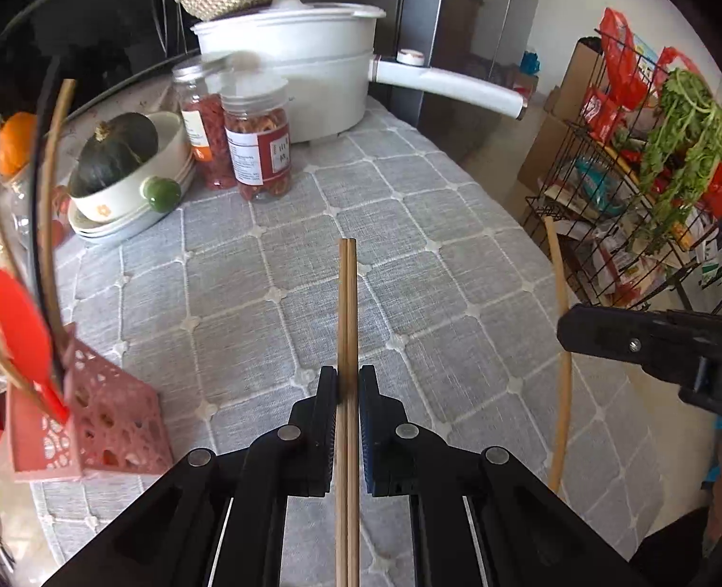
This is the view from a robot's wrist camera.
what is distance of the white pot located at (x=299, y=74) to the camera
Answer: 0.24 m
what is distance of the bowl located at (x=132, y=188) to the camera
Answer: 0.19 m
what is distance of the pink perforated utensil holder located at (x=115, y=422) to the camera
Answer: 0.10 m
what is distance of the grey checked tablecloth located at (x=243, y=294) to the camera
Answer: 0.22 m
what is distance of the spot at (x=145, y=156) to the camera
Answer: 0.20 m
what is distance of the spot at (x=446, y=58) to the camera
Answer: 0.38 m
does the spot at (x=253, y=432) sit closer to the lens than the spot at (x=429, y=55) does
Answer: Yes
